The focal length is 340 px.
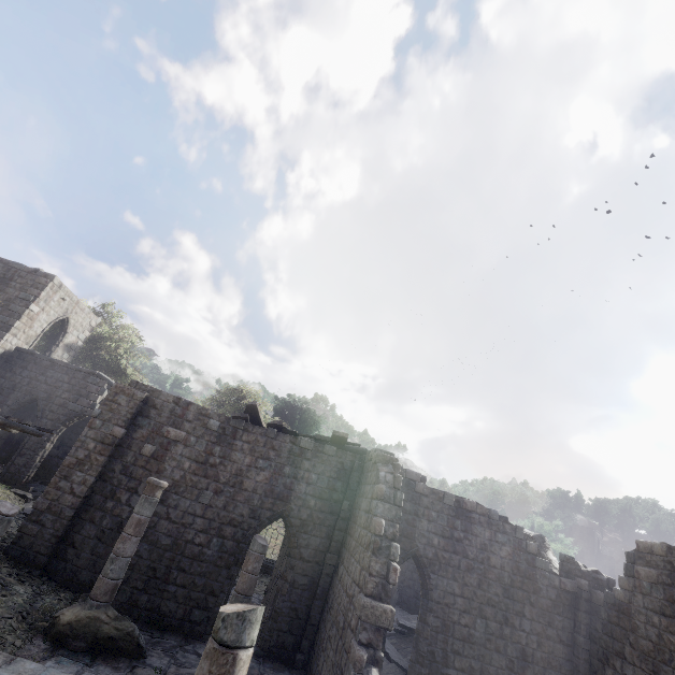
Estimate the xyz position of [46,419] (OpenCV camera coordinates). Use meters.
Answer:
(-15.98, 4.58, 19.01)

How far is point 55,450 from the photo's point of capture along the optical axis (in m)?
20.9

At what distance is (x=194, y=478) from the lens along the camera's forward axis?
1300 centimetres

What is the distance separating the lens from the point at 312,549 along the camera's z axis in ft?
41.3

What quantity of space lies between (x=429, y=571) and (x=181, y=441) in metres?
10.6

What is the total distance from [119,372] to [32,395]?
30.4 ft

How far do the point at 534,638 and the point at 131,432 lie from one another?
1680 cm

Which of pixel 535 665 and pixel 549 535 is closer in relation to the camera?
pixel 535 665

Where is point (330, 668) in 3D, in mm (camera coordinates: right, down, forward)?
(-175, 8329, 8643)

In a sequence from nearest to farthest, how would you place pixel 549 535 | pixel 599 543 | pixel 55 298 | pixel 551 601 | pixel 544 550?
pixel 551 601, pixel 544 550, pixel 55 298, pixel 549 535, pixel 599 543

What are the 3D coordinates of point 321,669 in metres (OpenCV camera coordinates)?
(-0.42, 8.97, 9.28)

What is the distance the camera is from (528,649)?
12.3 m

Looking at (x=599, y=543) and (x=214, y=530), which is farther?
(x=599, y=543)

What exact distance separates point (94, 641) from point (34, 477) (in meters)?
16.5

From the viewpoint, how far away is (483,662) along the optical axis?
12.0 metres

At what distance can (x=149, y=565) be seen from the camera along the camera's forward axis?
1171cm

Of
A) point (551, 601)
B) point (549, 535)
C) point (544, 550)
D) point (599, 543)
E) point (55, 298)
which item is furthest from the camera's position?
point (599, 543)

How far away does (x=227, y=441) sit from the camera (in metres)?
13.8

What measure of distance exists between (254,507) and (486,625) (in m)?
9.46

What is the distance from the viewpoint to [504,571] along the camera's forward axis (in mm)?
13211

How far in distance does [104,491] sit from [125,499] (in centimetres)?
78

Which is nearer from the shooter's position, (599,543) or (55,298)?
(55,298)

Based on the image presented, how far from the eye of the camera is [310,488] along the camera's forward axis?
13.5 metres
